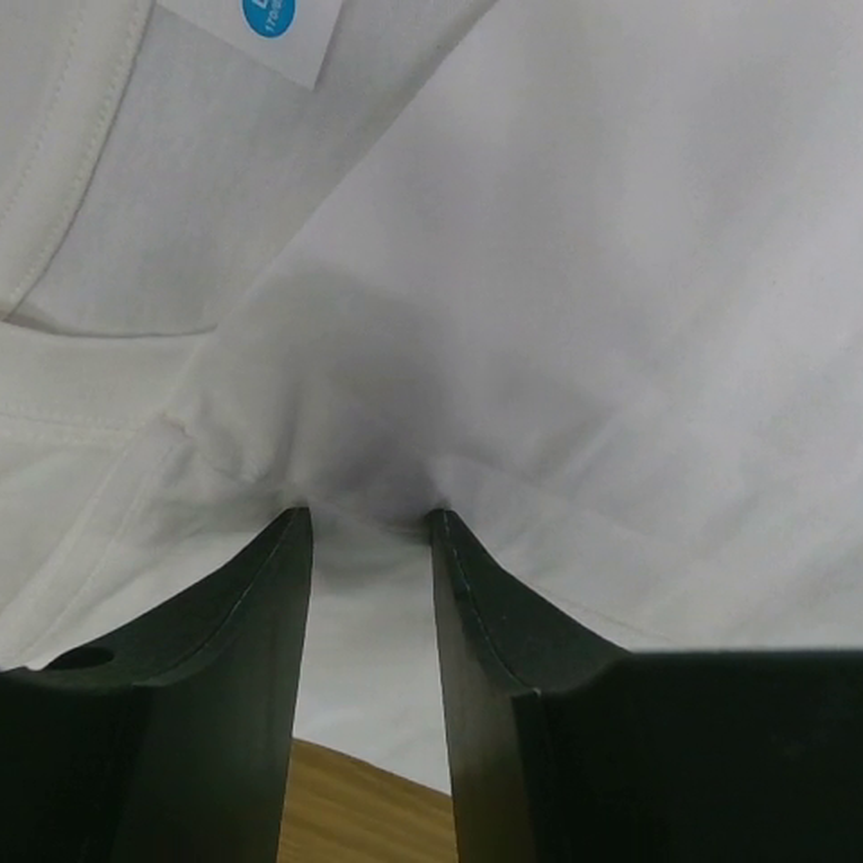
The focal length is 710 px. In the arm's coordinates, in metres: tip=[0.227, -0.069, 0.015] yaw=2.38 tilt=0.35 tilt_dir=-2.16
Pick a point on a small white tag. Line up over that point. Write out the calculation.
Small white tag: pixel (283, 35)
Going straight down, the gripper lands at: (369, 521)
Error right in the picture: about -0.011 m
Error up in the picture: about 0.091 m
Picture right, in the arm's axes = (cos(yaw), sin(yaw)) = (cos(2.38), sin(2.38)) = (-0.724, 0.690)
Picture up, in the arm's axes = (-sin(yaw), cos(yaw)) = (-0.690, -0.724)
Move = error right * picture right + error up * picture up = -0.011 * (-0.724, 0.690) + 0.091 * (-0.690, -0.724) = (-0.055, -0.073) m
Target = tip + move = (0.227, -0.069) + (-0.055, -0.073) = (0.172, -0.142) m
Length of the move = sqrt((-0.055)^2 + (-0.073)^2) = 0.091 m
Lined up before the move (within 0.02 m)? 0.091 >= 0.02, so no
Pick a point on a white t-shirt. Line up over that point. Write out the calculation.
White t-shirt: pixel (599, 277)
Going straight down, the gripper lands at: (369, 521)
Error right in the picture: about 0.042 m
Error up in the picture: about 0.053 m
Picture right, in the arm's axes = (cos(yaw), sin(yaw)) = (cos(2.38), sin(2.38)) = (-0.724, 0.690)
Picture up, in the arm's axes = (-sin(yaw), cos(yaw)) = (-0.690, -0.724)
Move = error right * picture right + error up * picture up = 0.042 * (-0.724, 0.690) + 0.053 * (-0.690, -0.724) = (-0.067, -0.009) m
Target = tip + move = (0.227, -0.069) + (-0.067, -0.009) = (0.160, -0.078) m
Length of the move = sqrt((-0.067)^2 + (-0.009)^2) = 0.068 m
Lined up before the move (within 0.02 m)? 0.068 >= 0.02, so no
